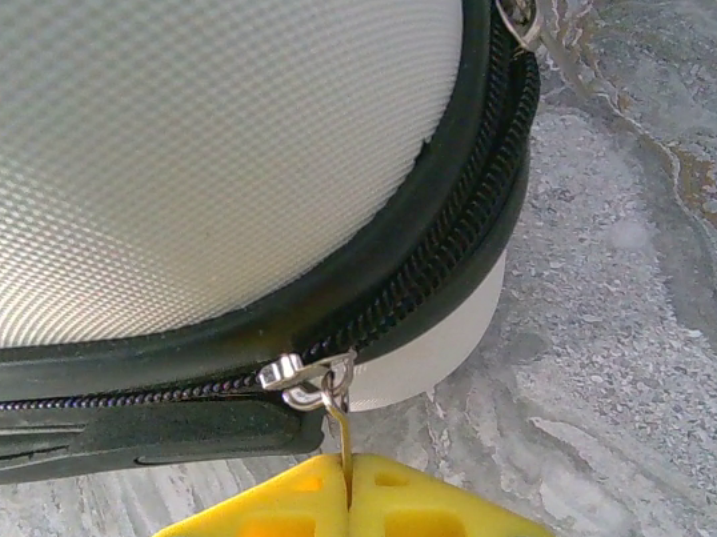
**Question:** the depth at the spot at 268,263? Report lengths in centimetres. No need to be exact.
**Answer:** Measured from the camera, the spot at 268,263 is 7 cm away.

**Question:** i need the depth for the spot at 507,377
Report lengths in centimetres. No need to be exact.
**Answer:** The camera sees the spot at 507,377 at a depth of 17 cm.

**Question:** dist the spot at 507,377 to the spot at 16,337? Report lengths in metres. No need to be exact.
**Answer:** The 3D distance between the spot at 507,377 and the spot at 16,337 comes to 0.14 m.

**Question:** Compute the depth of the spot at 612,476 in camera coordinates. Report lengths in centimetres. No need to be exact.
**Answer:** The z-distance from the camera to the spot at 612,476 is 15 cm.

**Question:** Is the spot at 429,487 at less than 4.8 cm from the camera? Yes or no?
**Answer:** No

